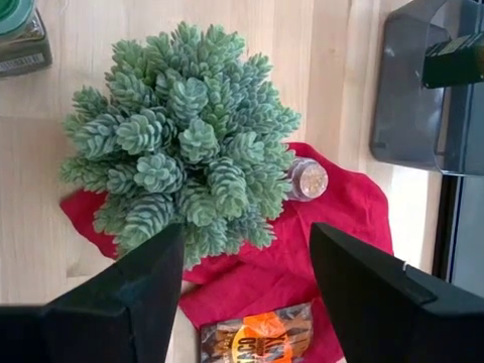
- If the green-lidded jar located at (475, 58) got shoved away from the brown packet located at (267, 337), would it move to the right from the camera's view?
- Yes.
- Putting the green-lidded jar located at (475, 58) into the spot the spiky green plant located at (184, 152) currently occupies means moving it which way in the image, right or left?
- Left.
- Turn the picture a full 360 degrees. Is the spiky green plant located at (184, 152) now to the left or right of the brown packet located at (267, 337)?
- Left.
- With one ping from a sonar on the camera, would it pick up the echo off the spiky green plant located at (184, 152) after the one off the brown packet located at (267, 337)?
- No.
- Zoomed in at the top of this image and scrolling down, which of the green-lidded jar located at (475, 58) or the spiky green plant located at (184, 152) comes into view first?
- The green-lidded jar.
